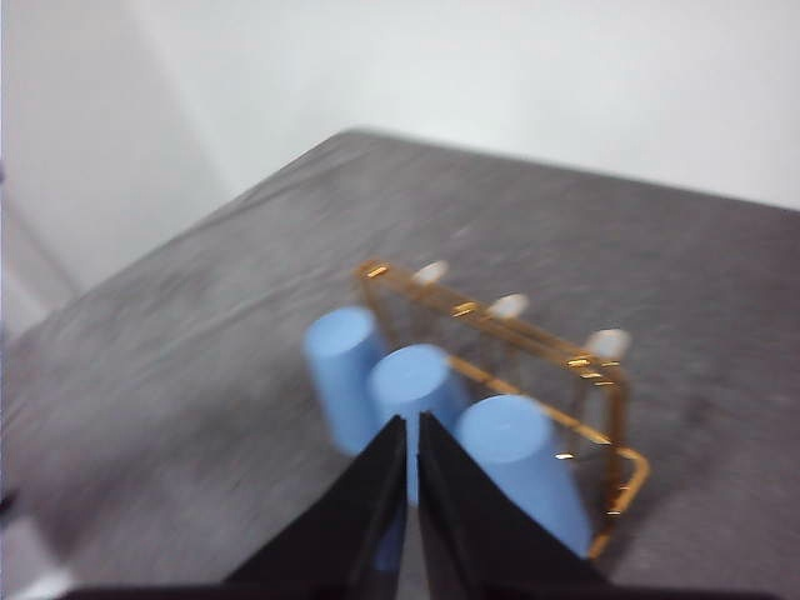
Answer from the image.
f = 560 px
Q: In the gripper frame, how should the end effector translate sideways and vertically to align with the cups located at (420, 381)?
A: 0.3 in to the right, 4.9 in down
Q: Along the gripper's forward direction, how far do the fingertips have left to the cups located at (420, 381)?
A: 9.5 in
